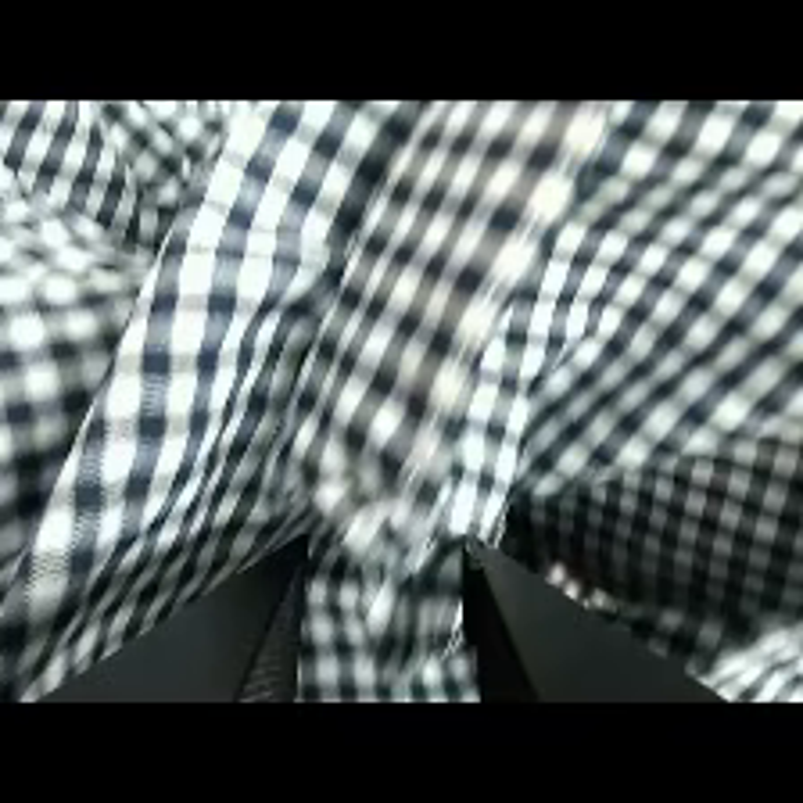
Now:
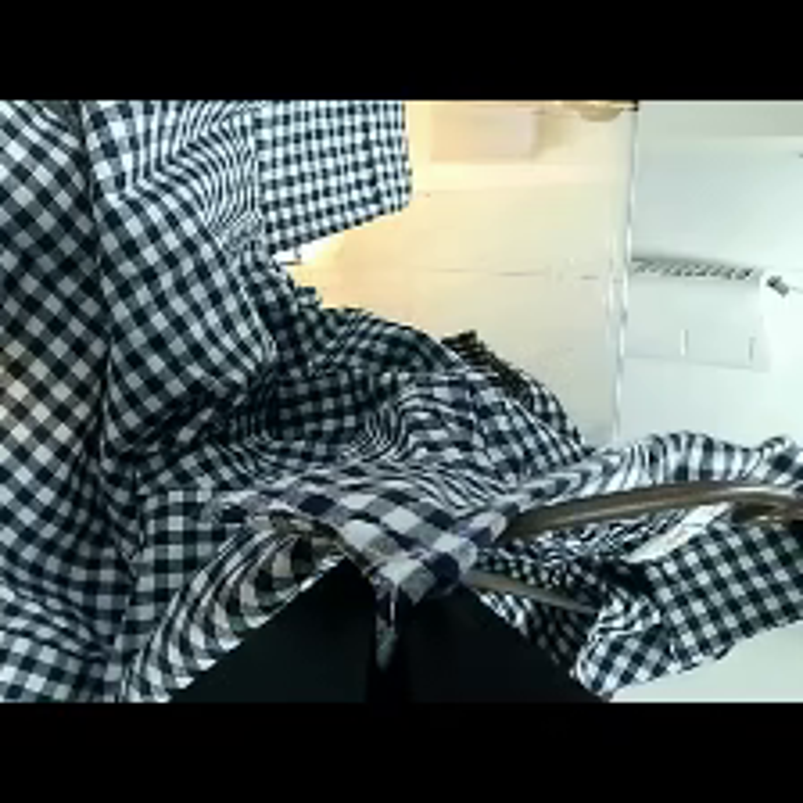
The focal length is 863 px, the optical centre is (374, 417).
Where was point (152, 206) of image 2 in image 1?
out of view
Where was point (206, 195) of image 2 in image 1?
out of view
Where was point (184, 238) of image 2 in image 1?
out of view
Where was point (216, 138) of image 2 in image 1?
out of view
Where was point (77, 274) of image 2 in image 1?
out of view
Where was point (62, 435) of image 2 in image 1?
out of view
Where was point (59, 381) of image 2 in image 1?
out of view
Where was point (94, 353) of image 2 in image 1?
out of view
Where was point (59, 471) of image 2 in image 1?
out of view
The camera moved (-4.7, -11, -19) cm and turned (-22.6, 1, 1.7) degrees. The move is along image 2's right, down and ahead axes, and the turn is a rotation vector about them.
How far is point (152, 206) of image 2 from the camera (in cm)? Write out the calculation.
In image 1: out of view, so can't triangulate
Depth by eye ~ 30.9 cm
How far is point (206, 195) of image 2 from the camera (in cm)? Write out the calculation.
In image 1: out of view, so can't triangulate
Depth by eye ~ 33.9 cm
